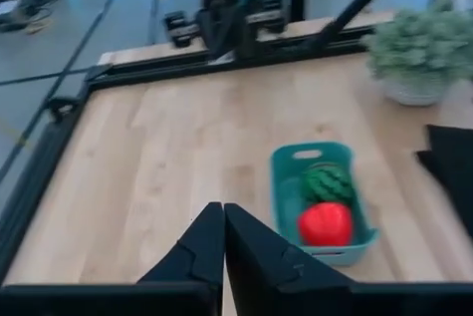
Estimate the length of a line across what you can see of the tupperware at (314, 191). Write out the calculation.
True span: about 15.9 cm
Endpoints: (299, 144), (338, 264)
Span in pixels = sqrt((338 - 299)^2 + (264 - 144)^2) = 126 px
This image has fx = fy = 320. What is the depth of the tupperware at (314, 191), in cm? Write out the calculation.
Distance = focal length * true span / span in pixels = 320 * 15.9 / 126 = 40.4 cm
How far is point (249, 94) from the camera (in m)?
0.627
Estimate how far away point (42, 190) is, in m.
0.537
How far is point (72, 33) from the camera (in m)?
3.343
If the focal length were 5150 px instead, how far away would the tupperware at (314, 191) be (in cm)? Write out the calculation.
Distance = focal length * true span / span in pixels = 5150 * 15.9 / 126 = 649.9 cm
